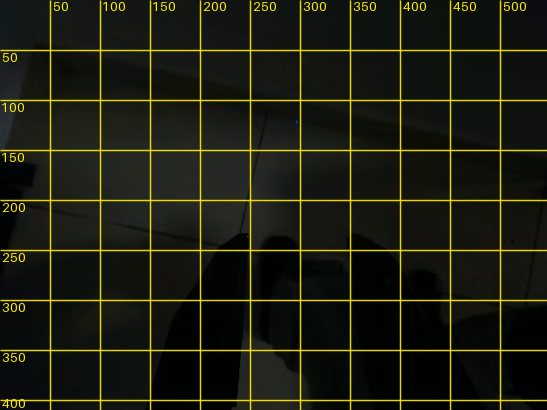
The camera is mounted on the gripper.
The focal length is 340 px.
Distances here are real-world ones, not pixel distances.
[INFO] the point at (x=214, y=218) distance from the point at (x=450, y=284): 45 centimetres
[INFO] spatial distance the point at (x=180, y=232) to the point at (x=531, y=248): 66 centimetres
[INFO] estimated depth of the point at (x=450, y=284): 63 centimetres
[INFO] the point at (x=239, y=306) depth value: 8 centimetres
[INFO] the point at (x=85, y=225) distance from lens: 59 centimetres
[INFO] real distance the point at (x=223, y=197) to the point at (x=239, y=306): 53 centimetres
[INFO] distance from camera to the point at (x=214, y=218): 60 centimetres
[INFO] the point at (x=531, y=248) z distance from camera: 65 centimetres
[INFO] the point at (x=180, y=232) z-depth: 60 centimetres
